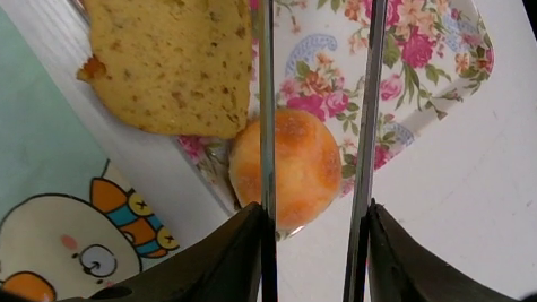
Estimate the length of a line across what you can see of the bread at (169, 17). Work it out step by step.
Real size: about 7.4 cm
Edge pixels: (88, 14), (250, 20)
Apparent size = sqrt((250 - 88)^2 + (20 - 14)^2) = 162 px
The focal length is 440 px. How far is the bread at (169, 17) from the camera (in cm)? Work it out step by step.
Distance from the camera = focal length * real size / apparent size = 440 * 7.4 / 162 = 20.1 cm
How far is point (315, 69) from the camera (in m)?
0.274
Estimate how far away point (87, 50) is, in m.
0.223
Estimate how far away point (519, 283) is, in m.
0.388
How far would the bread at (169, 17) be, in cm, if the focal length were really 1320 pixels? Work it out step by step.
Distance from the camera = focal length * real size / apparent size = 1320 * 7.4 / 162 = 60.3 cm
